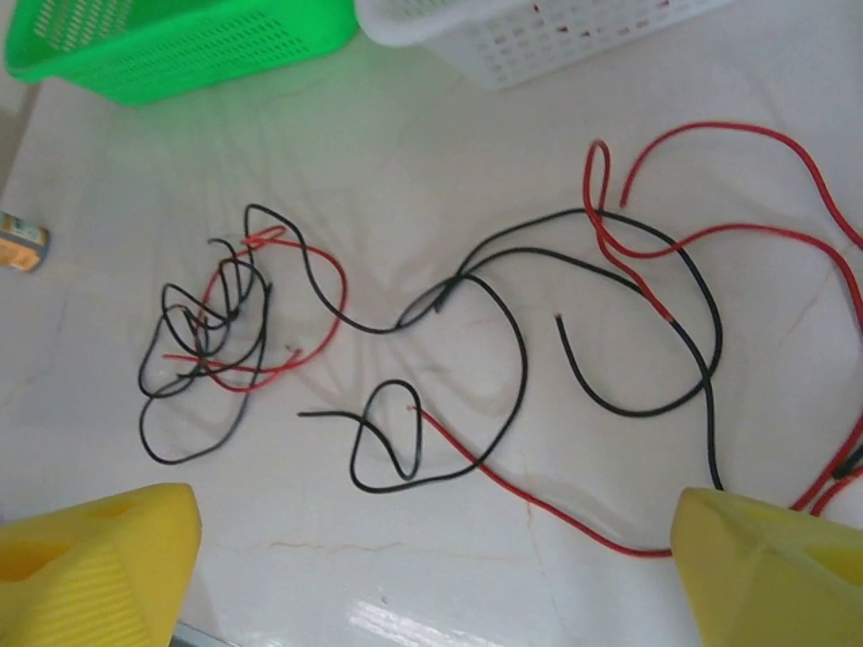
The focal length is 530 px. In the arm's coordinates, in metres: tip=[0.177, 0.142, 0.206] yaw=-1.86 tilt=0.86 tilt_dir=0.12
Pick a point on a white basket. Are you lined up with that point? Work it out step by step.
White basket: at (504, 43)
Going straight down, the gripper lands at: (597, 497)
Gap right in the image ≈ -0.019 m
Gap up in the image ≈ 0.236 m
Image right, in the arm's axes = (cos(yaw), sin(yaw)) = (cos(-1.86), sin(-1.86)) = (-0.285, -0.958)
Image up, in the arm's axes = (-sin(yaw), cos(yaw)) = (0.958, -0.285)
Move = gap right * image right + gap up * image up = -0.019 * (-0.285, -0.958) + 0.236 * (0.958, -0.285) = (0.232, -0.049) m
Target = tip + move = (0.177, 0.142) + (0.232, -0.049) = (0.409, 0.093) m
Length of the move = sqrt(0.232^2 + (-0.049)^2) = 0.237 m
Lined up (within 0.02 m)? 0.237 >= 0.02, so no
